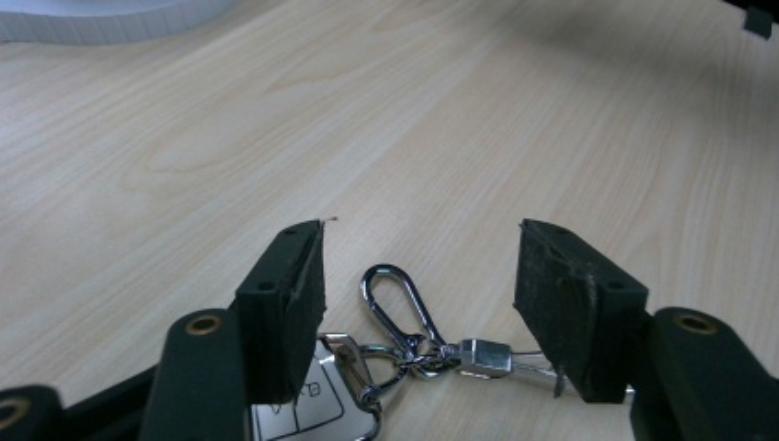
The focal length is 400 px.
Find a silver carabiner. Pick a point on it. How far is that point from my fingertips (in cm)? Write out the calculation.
Where the fingertips would meet: pixel (423, 247), depth ≈ 11.4 cm
Silver carabiner: pixel (410, 342), depth ≈ 14.0 cm
Forward = object depth − fingertip depth = 14.0 − 11.4 = 2.6 cm
Right of the fingertips ≈ -0.2 cm
Down from the fingertips ≈ 3.5 cm
Straight-line distance = √(forward² + right² + down²) = √(2.6² + (-0.2)² + 3.5²) = 4.4 cm
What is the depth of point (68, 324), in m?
0.131
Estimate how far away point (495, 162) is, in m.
0.201
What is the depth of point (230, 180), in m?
0.171
